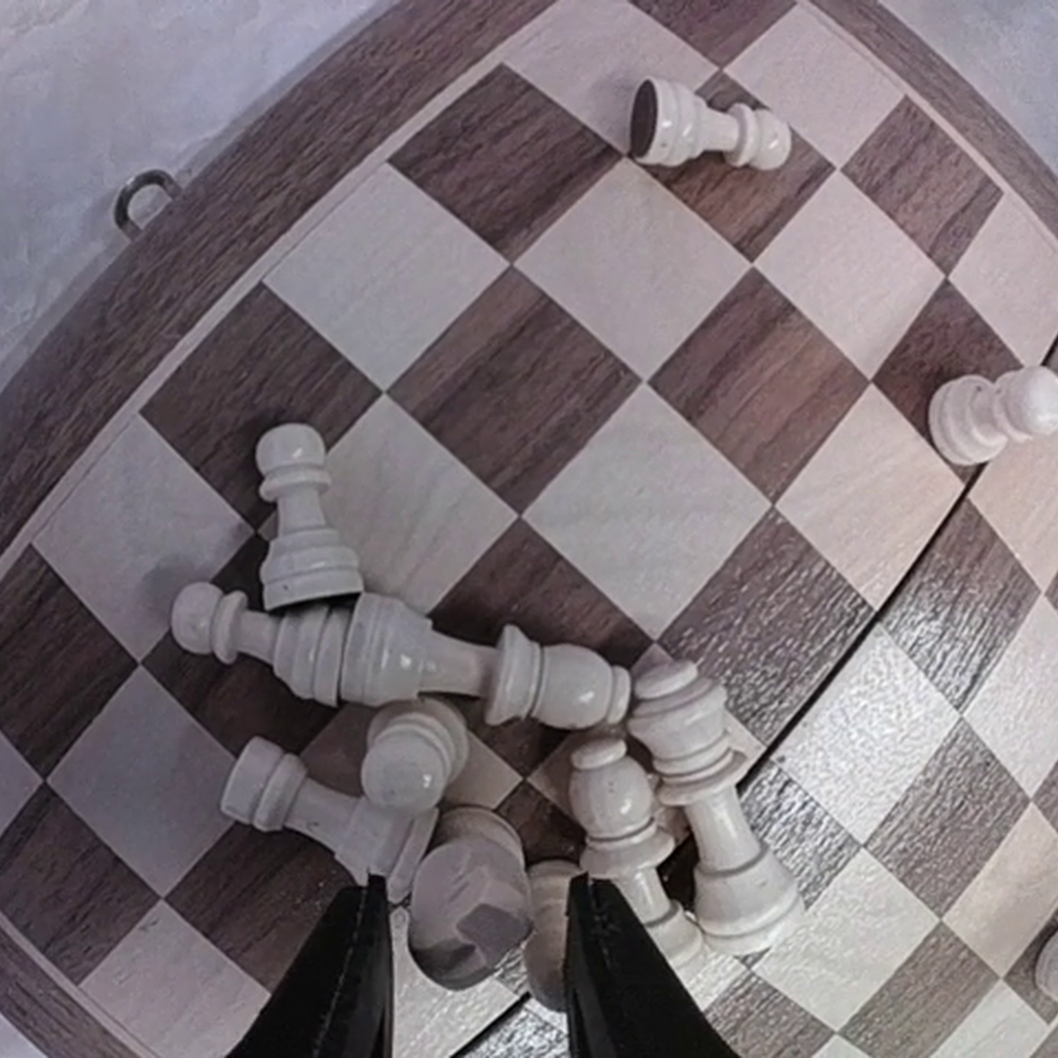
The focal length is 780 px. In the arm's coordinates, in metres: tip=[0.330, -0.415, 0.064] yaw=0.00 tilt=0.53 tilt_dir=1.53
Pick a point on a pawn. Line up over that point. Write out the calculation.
Pawn: at (977, 413)
Where the gripper would land: (477, 915)
Offset right in the image ~ 0.089 m
Offset up in the image ~ 0.070 m
Image right, in the arm's axes = (cos(yaw), sin(yaw)) = (cos(0.00), sin(0.00)) = (1.000, 0.000)
Image up, in the arm's axes = (-sin(yaw), cos(yaw)) = (0.000, 1.000)
Move = offset right * image right + offset up * image up = 0.089 * (1.000, 0.000) + 0.070 * (0.000, 1.000) = (0.089, 0.070) m
Goal = tip + move = (0.330, -0.415) + (0.089, 0.070) = (0.419, -0.345) m
Length of the move = sqrt(0.089**2 + 0.070**2) = 0.113 m
Lined up before moving (within 0.02 m)? 0.113 >= 0.02, so no
